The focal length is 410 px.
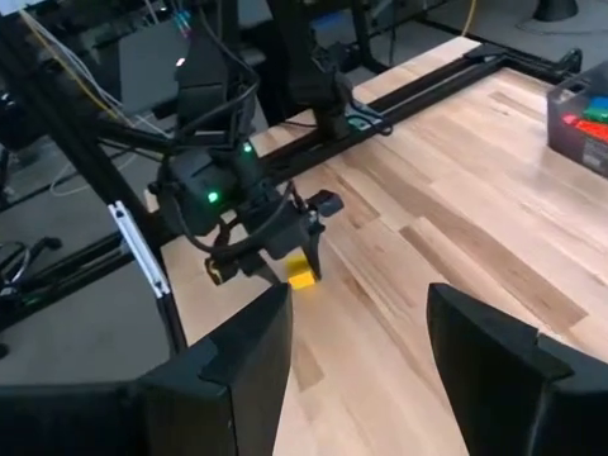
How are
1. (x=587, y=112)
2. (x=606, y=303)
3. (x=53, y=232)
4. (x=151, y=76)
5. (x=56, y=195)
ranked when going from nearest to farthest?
1. (x=606, y=303)
2. (x=587, y=112)
3. (x=151, y=76)
4. (x=53, y=232)
5. (x=56, y=195)

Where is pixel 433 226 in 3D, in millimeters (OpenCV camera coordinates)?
(182, -3, 565)

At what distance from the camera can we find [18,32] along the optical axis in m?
0.49

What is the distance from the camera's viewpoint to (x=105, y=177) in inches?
24.00

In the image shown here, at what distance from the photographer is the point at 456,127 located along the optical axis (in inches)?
27.75

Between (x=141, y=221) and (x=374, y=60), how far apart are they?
2.65 metres

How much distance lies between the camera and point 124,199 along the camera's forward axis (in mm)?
643

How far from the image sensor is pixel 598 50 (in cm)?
233.9

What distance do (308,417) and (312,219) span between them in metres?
0.22

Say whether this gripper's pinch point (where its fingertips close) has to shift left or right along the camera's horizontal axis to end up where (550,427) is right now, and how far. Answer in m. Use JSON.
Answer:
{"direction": "right", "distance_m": 0.018}

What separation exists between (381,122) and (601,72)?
345 millimetres

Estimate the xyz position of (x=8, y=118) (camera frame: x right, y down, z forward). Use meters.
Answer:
(-2.307, -0.856, 3.317)

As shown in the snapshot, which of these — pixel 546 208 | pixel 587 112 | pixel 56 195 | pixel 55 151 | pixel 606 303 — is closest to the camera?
pixel 606 303

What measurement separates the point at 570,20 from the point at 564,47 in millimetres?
401

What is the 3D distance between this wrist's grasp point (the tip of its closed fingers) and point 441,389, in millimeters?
359

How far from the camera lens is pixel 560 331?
41.5 centimetres

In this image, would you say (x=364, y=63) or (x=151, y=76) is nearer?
(x=151, y=76)

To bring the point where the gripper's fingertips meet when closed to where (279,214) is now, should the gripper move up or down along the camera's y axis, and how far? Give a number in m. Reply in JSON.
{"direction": "up", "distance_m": 0.033}

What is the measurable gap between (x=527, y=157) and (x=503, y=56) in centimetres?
29.9

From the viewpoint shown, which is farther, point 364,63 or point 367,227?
point 364,63

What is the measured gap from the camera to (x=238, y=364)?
64 millimetres

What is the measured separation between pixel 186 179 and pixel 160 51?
1019 millimetres

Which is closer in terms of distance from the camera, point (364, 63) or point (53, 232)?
point (53, 232)

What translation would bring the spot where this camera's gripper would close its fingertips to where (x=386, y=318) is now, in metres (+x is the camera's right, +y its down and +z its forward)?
(0.083, 0.090, 0.379)

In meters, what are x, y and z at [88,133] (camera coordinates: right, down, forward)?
(-0.289, -0.127, 0.566)

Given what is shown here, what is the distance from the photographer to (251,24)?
3.153 feet

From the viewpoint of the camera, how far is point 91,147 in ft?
1.90
